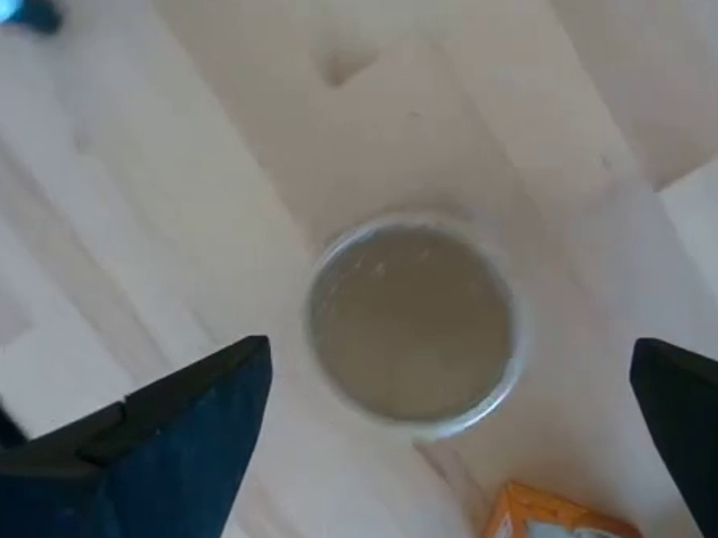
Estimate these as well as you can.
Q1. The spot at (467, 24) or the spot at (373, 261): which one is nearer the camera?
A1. The spot at (373, 261)

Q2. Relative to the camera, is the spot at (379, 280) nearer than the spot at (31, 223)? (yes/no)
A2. Yes

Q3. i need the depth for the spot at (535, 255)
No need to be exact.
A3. 226 mm

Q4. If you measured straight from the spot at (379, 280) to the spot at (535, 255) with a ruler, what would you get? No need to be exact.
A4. 127 mm

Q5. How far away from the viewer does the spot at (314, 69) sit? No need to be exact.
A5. 227 mm

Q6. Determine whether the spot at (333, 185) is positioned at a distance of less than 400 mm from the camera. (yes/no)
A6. Yes

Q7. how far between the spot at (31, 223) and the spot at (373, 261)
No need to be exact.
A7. 210 mm

